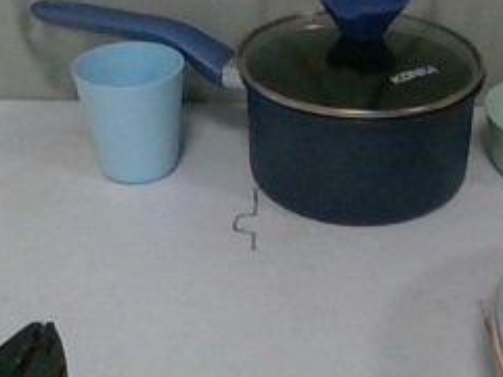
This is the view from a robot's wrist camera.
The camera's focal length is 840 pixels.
> To look directly at the light blue plastic cup, should a person sharing the camera's viewpoint turn right or left?
Left.
> Would the light blue plastic cup sit on the right once the photo is rotated through 180 degrees?
Yes.
